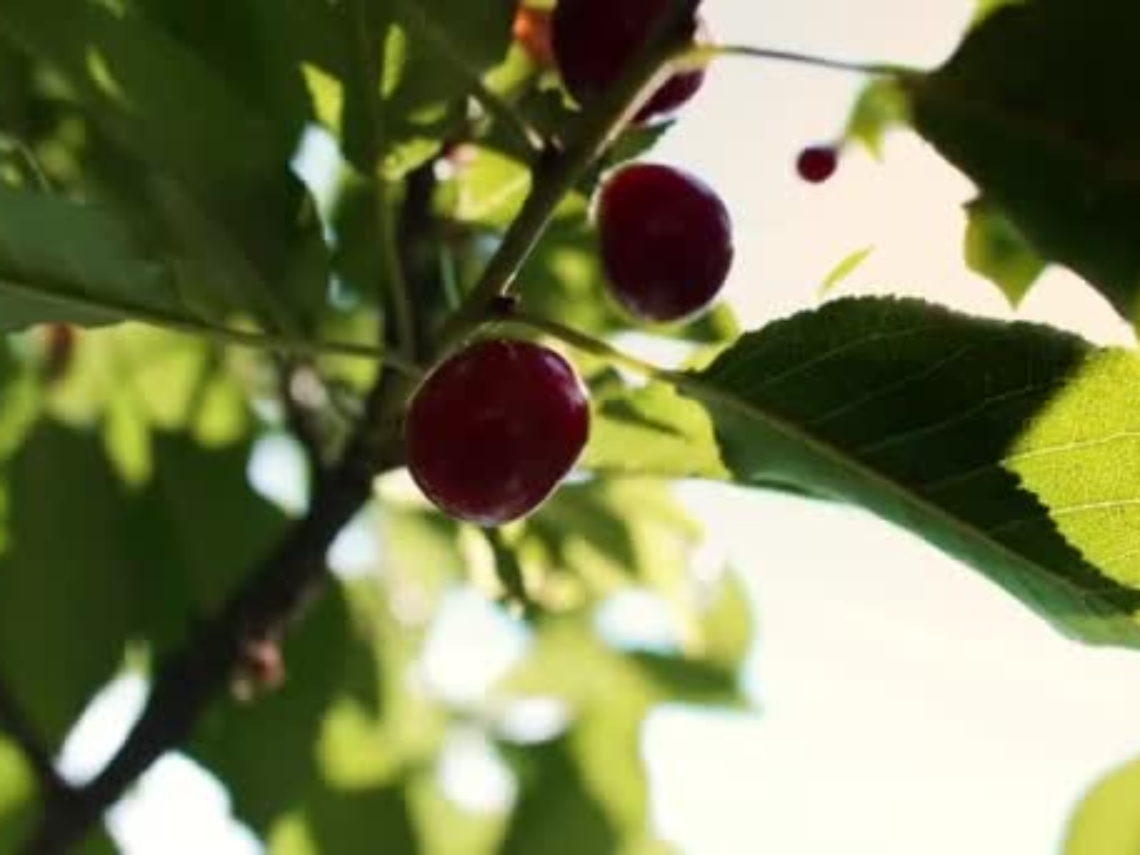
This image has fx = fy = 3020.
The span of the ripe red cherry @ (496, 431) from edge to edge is eighteen millimetres.
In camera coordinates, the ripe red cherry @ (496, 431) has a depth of three hundred nineteen millimetres.
